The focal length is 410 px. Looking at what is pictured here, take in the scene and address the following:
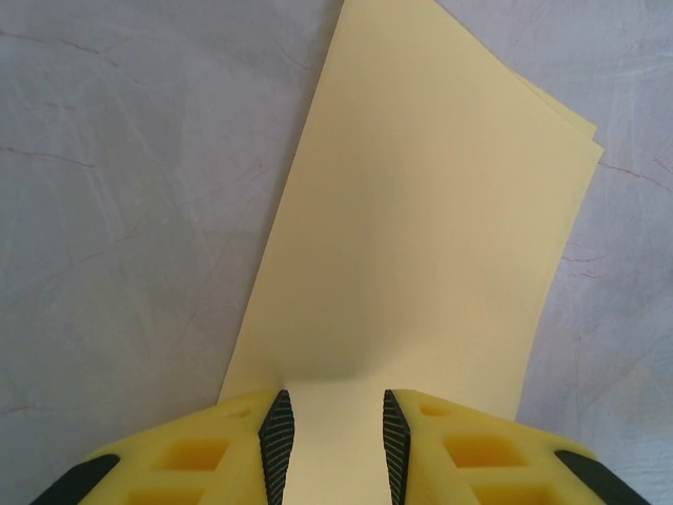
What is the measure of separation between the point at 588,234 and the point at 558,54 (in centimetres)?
5.9

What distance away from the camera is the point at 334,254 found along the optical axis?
8.8 centimetres

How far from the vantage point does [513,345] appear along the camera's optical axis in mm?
130

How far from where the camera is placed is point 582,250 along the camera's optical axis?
0.440ft

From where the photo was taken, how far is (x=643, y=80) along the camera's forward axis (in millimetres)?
125

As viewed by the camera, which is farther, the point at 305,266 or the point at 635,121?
the point at 635,121

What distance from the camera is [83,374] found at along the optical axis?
0.070 metres

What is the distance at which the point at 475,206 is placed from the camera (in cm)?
10.4

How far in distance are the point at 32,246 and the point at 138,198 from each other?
17 mm

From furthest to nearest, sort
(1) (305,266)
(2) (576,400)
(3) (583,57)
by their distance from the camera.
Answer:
1. (2) (576,400)
2. (3) (583,57)
3. (1) (305,266)

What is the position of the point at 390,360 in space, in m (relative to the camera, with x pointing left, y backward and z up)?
(-0.015, -0.105, -0.027)

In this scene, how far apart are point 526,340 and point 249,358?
9.3cm

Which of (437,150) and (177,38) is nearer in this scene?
(177,38)

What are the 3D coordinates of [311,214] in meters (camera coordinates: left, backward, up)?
(0.004, -0.082, 0.008)

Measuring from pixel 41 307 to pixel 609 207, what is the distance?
157 mm

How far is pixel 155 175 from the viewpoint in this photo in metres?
0.067

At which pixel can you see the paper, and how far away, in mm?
(421,231), 98 mm

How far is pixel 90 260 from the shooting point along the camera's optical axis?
0.215 feet
